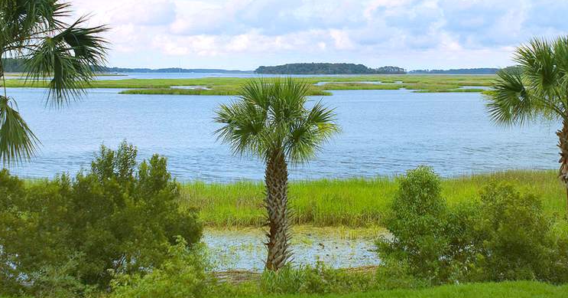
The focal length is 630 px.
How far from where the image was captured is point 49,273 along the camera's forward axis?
10.9 meters

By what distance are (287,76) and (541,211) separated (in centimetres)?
570

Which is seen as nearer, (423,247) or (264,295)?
(264,295)

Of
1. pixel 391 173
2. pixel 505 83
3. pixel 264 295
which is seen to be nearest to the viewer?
pixel 264 295

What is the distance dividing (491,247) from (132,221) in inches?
259

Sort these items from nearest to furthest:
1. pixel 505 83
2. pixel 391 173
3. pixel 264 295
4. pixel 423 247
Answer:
1. pixel 264 295
2. pixel 423 247
3. pixel 505 83
4. pixel 391 173

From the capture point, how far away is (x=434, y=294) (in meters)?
8.65

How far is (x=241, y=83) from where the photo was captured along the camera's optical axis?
46.6ft

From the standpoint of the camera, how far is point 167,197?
12.8 metres

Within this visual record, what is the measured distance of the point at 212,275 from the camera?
9923mm

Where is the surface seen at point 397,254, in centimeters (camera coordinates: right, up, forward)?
(202, -186, 1117)

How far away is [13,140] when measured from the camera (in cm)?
1129

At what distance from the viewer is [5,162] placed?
1193cm

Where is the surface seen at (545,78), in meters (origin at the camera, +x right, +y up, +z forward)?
(6.13, 1.65, 14.57)

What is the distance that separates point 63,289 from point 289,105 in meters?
5.51

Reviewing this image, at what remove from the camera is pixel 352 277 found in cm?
1018

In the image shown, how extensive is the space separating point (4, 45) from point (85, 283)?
4.71 m

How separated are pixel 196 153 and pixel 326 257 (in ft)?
92.5

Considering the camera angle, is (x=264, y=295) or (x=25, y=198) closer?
(x=264, y=295)

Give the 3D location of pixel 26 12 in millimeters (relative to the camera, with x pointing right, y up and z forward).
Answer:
(-4903, 2591, 11825)

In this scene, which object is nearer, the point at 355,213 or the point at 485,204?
the point at 485,204

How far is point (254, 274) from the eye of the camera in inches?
551

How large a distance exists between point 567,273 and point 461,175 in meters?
22.3
